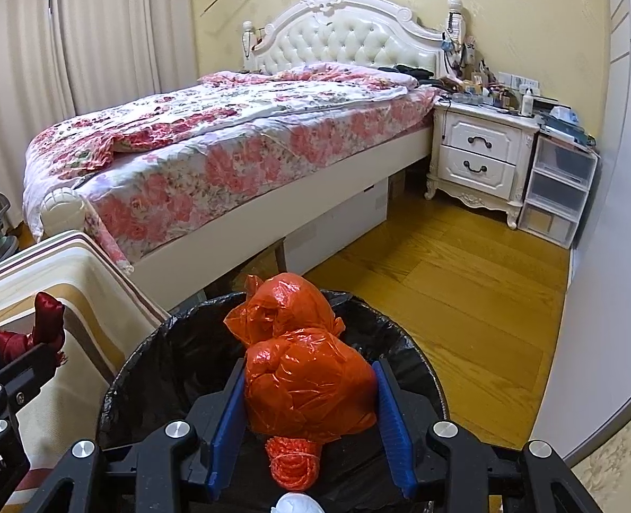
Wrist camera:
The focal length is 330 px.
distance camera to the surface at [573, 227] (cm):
124.2
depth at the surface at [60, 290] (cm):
22.7
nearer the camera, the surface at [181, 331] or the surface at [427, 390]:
surface at [427, 390]
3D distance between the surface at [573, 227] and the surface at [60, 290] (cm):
182.3
